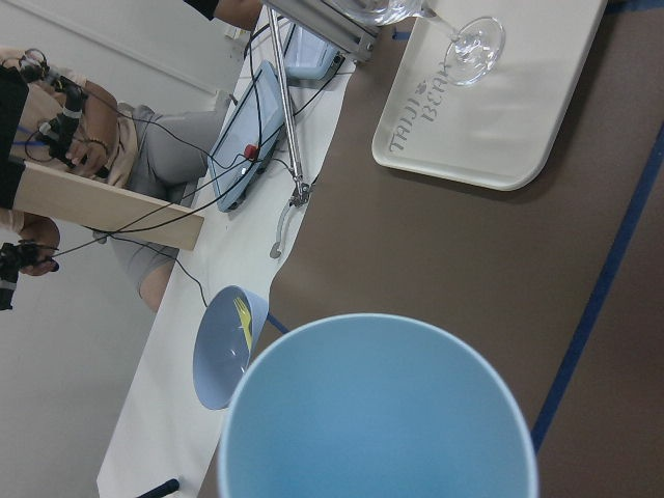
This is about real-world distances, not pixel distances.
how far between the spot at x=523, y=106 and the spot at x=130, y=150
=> 125.4cm
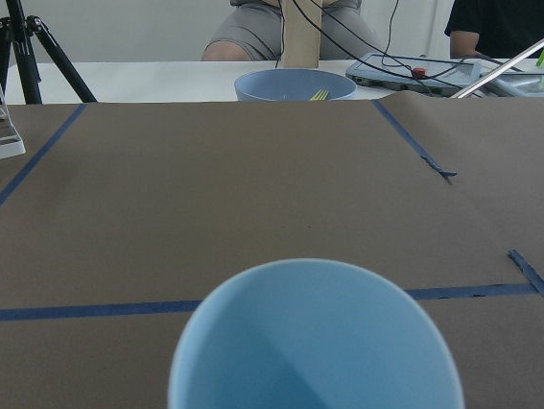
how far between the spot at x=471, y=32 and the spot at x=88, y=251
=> 162.8cm
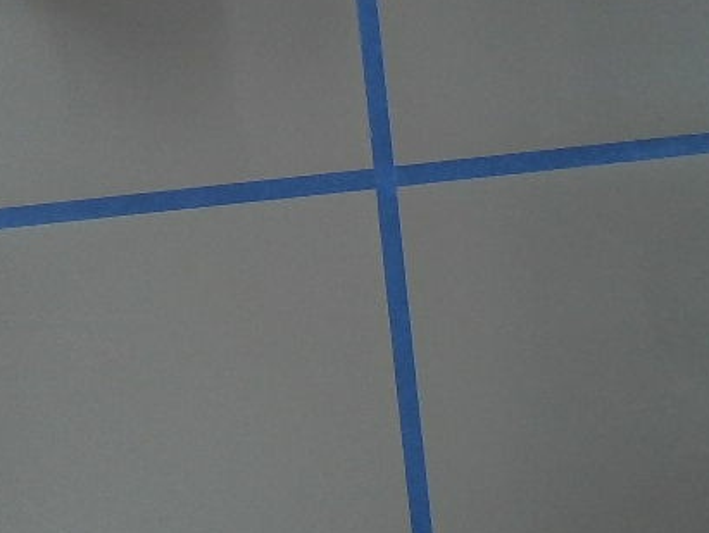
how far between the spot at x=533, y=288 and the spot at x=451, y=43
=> 12.4cm
